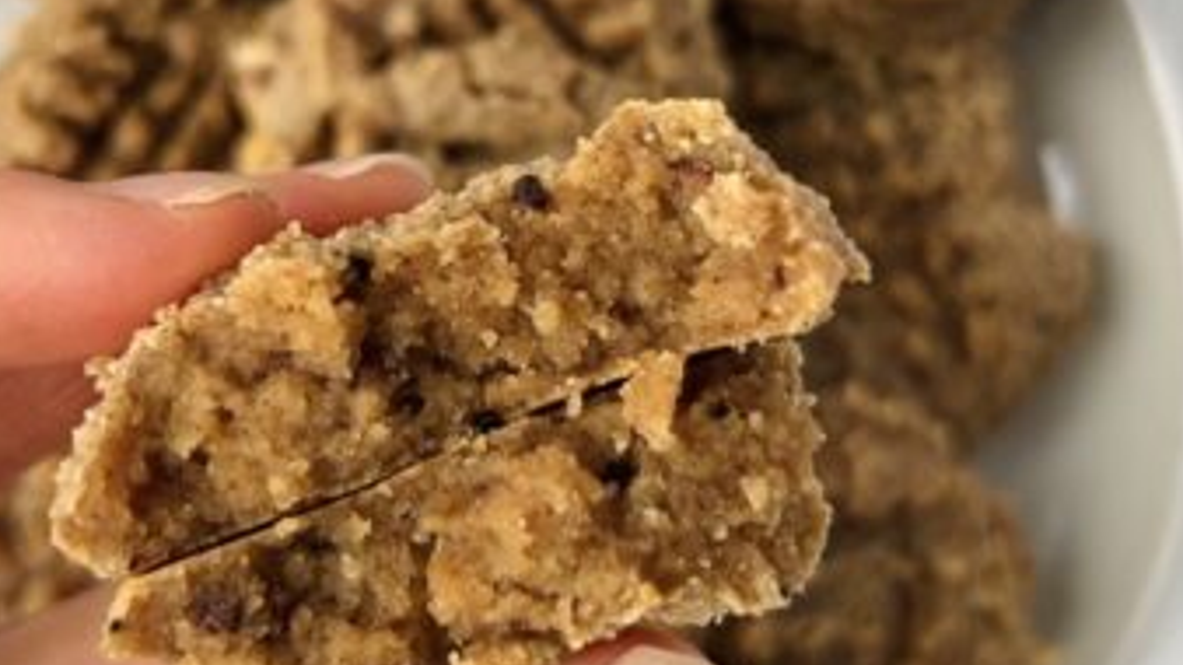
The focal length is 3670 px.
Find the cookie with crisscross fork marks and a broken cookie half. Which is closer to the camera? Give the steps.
Cookie with crisscross fork marks: at (470, 22), depth ~ 36.4 cm
Broken cookie half: at (467, 439), depth ~ 28.5 cm
Depths: 28.5 < 36.4
Closer: broken cookie half
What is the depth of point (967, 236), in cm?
38.8
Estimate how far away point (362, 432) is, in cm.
28.3
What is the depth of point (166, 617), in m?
0.279
